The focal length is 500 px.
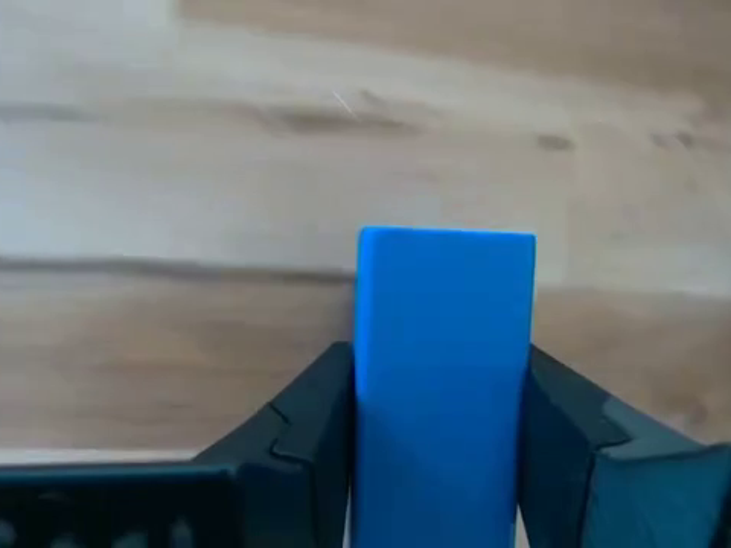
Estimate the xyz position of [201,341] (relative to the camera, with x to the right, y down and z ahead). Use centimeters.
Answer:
(-3.9, 1.6, 11.8)

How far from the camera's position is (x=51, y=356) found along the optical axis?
11.3 centimetres

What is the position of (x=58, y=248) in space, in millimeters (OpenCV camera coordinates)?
(-69, -6, 112)

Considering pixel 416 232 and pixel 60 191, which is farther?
pixel 60 191

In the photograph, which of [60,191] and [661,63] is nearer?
[60,191]

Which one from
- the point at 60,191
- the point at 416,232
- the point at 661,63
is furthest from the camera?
the point at 661,63

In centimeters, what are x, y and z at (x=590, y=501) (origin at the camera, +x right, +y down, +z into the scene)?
(2.8, 2.9, 6.1)

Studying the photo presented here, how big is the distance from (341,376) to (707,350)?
4.58 inches

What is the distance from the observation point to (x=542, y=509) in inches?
2.96

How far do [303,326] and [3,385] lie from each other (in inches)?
2.69

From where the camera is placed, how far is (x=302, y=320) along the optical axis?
0.121 metres

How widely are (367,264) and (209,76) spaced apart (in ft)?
0.216

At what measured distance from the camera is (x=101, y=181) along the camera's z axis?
113 millimetres

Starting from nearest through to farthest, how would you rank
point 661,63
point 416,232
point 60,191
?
point 416,232, point 60,191, point 661,63

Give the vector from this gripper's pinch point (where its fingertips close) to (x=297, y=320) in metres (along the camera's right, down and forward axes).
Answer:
(-0.029, -0.008, 0.012)

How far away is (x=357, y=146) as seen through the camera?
0.398ft

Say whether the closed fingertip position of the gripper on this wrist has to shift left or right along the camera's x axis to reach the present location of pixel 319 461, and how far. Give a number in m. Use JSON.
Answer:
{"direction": "left", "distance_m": 0.019}

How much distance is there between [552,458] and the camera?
0.232 ft

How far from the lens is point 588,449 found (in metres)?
0.061

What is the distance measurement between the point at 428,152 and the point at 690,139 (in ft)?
0.250

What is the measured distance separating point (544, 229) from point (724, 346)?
6.7 cm

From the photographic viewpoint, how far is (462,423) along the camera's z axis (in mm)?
84

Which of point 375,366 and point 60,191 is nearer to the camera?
point 375,366

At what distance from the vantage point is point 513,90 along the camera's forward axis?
0.127m

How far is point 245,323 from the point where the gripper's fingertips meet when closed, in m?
0.043

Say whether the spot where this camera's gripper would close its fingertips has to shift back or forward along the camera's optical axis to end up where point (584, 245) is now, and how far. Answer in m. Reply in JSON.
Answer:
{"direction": "forward", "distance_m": 0.023}

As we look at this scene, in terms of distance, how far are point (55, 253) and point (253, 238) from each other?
0.044 meters
